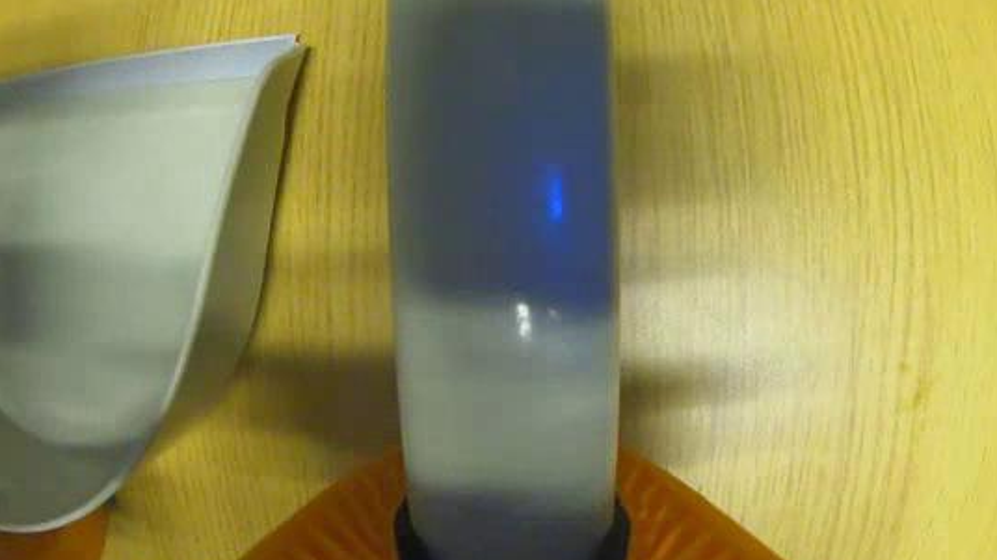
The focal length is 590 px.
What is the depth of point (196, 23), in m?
0.164
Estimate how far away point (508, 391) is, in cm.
8.8
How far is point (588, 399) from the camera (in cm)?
9.2
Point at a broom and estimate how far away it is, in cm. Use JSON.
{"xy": [503, 283], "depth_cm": 8.7}
